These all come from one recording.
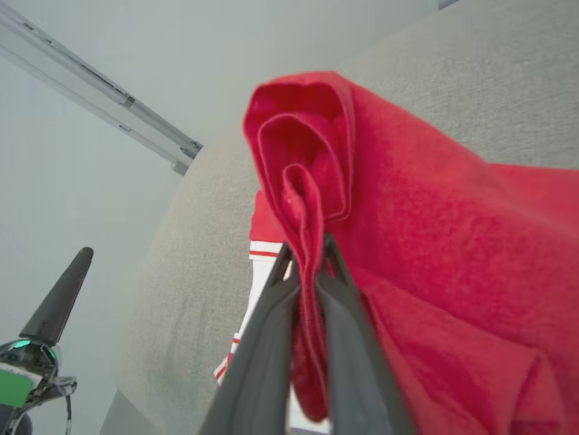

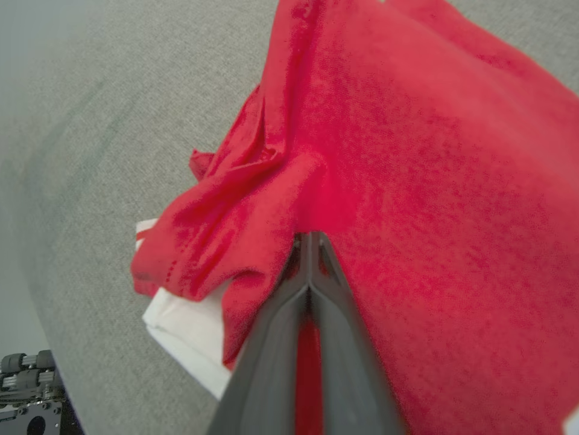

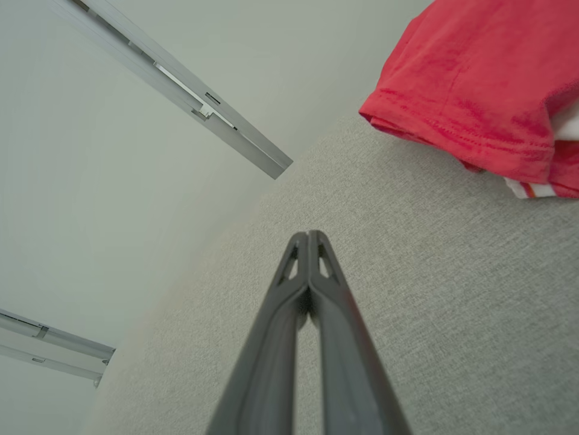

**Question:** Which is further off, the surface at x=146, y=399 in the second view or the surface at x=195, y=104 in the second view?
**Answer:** The surface at x=195, y=104 in the second view, it's more distant.

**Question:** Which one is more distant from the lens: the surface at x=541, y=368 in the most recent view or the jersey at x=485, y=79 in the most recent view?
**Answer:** It's the jersey at x=485, y=79 in the most recent view.

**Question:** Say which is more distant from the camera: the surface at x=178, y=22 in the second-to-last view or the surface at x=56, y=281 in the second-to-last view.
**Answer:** The surface at x=178, y=22 in the second-to-last view is further.

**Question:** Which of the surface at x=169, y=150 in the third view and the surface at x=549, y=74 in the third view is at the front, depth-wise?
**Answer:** The surface at x=549, y=74 in the third view is closer to the camera.

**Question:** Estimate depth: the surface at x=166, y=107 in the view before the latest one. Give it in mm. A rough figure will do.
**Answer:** It's about 184 mm away.

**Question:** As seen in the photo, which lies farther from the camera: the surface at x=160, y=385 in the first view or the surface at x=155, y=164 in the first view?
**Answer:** The surface at x=155, y=164 in the first view lies farther out.

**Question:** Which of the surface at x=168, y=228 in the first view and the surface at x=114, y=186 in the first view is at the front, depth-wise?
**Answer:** The surface at x=168, y=228 in the first view, by the look of it.

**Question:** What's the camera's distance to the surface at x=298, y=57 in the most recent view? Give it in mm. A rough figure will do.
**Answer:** 620 mm.

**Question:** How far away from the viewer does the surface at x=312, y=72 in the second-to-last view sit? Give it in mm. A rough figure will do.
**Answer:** Maybe 128 mm.

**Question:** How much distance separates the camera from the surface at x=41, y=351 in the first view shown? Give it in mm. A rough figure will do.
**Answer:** Estimated at 219 mm.

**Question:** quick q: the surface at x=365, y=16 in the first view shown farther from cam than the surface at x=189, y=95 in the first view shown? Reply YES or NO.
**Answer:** NO.

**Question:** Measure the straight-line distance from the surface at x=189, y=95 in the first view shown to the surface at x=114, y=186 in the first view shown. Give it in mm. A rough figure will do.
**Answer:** Approximately 451 mm.

